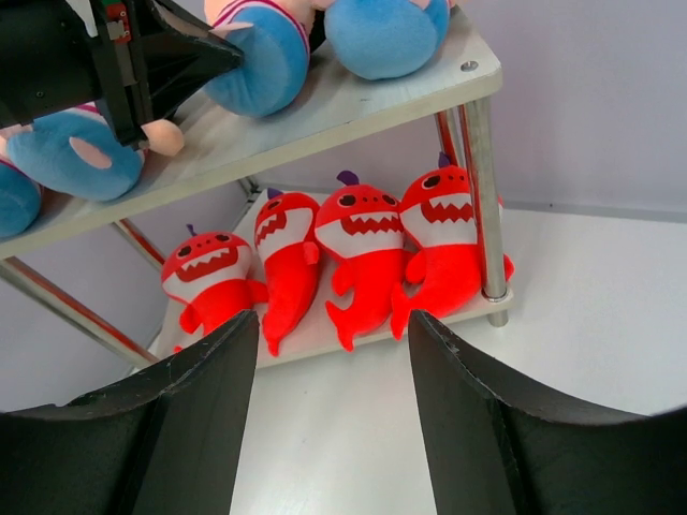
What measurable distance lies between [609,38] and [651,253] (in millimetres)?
269

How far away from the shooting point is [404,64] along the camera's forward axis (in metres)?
0.30

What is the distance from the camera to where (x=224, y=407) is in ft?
0.35

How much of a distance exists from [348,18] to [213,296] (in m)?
0.39

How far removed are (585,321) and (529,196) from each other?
0.23 m

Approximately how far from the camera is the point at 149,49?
0.729ft

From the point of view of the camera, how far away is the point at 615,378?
1.496 feet

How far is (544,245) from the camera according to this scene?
59.3 centimetres

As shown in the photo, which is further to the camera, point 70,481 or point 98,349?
point 98,349

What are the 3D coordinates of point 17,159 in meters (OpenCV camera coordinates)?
(-0.234, -0.073, 0.299)

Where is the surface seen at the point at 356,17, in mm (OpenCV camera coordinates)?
(9, -164, 280)

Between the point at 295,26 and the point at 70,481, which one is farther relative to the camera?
the point at 295,26

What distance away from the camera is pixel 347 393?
0.55 metres

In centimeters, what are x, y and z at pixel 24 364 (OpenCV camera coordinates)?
(-48.6, 15.7, 63.3)

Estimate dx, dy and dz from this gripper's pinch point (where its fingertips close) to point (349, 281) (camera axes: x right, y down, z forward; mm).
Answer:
(11, 5, 371)

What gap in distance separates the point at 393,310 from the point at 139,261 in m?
0.52

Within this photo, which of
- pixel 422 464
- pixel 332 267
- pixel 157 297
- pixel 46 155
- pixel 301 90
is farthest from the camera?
pixel 157 297

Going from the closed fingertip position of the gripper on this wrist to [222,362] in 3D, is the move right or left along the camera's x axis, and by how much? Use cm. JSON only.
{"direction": "left", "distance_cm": 2.6}

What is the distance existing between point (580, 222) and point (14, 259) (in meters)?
0.69

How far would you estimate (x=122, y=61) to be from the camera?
0.653ft

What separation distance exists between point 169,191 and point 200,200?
56.4cm

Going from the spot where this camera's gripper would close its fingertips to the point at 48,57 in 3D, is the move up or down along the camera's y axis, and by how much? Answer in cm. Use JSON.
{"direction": "up", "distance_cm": 11.2}

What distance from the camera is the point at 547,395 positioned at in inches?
3.03

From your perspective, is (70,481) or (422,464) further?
(422,464)

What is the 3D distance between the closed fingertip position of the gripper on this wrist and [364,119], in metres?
0.20

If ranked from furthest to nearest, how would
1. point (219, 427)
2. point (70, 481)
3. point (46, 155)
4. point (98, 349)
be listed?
1. point (98, 349)
2. point (46, 155)
3. point (219, 427)
4. point (70, 481)

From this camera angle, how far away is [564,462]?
0.165 ft
